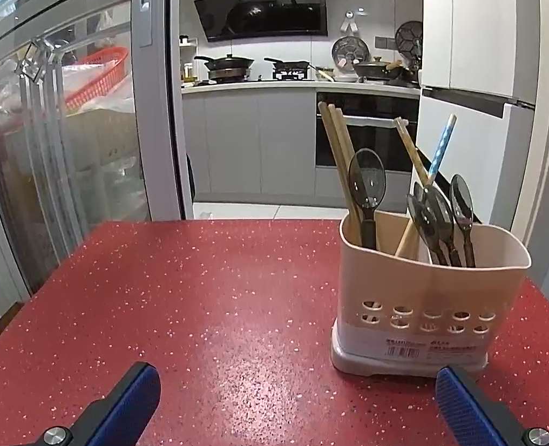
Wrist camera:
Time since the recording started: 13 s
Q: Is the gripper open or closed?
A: Open.
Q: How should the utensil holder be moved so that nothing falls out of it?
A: Keep it upright and move slowly.
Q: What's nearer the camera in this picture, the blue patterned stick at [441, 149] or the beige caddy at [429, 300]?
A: The beige caddy.
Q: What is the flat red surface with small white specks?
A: It is a tabletop.
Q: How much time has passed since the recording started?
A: 13 s
